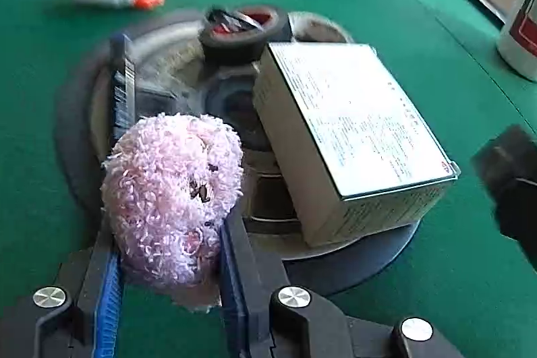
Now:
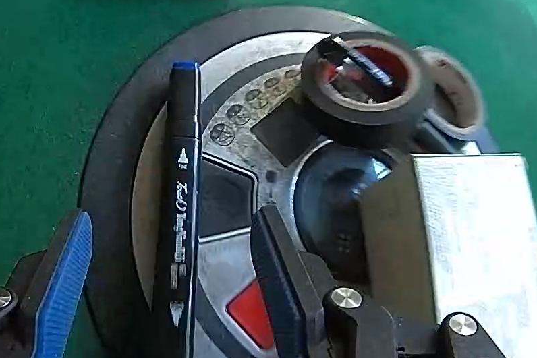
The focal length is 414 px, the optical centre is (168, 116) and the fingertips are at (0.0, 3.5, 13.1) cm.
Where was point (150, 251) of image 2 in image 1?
[104, 143]
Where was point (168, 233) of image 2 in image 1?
[114, 128]
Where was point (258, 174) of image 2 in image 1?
[177, 95]
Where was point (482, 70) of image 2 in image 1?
[367, 33]
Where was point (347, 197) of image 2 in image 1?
[245, 103]
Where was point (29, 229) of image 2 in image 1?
[18, 144]
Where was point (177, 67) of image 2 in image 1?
[112, 41]
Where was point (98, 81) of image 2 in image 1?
[62, 63]
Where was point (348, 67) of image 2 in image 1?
[230, 21]
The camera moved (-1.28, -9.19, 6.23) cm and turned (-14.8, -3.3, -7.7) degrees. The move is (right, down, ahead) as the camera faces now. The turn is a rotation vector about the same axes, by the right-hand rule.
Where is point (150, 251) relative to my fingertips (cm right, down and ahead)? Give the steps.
In image 1: (104, 143)
Lens distortion: small
With the camera's turn undone = (104, 143) rotated by (14.8, 3.3, 7.7) degrees = (132, 28)
Parallax in y = 28 - 251 = -223 px
Pixels from centre = 28 - 116 = -88 px
Depth = (focal length · move down - pixels from centre · move ahead) / parallax = (414 · (-9.19) - (-88) · 6.23) / (-223) = (-3804.66 - (-548.24)) / (-223) = -3256.42 / (-223) = 14.6 cm
Right of the camera ≈ -0.7 cm
Down from the camera ≈ 5.0 cm
Offset = (right, down, depth) - fingertips = (-0.7, 5.0, 14.6) - (0.0, 3.5, 13.1) = (-0.7, 1.5, 1.5) cm
If I closed now, would that point be between the fingertips? no
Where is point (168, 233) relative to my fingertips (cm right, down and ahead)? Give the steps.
In image 1: (114, 128)
Lens distortion: small
With the camera's turn undone = (114, 128) rotated by (14.8, 3.3, 7.7) degrees = (143, 14)
Parallax in y = 14 - 233 = -219 px
Pixels from centre = 14 - 116 = -102 px
Depth = (focal length · move down - pixels from centre · move ahead) / parallax = (414 · (-9.19) - (-102) · 6.23) / (-219) = (-3804.66 - (-635.46)) / (-219) = -3169.2 / (-219) = 14.5 cm
Right of the camera = (x - centre x) · depth / focal length = (168 - 168) · 14.5 / 414 = 0.0 cm
Down from the camera = (y - centre y) · depth / focal length = (233 - 116) · 14.5 / 414 = 4.1 cm
Offset = (right, down, depth) - fingertips = (0.0, 4.1, 14.5) - (0.0, 3.5, 13.1) = (0.0, 0.6, 1.4) cm
If I closed now, would that point be between the fingertips? maybe
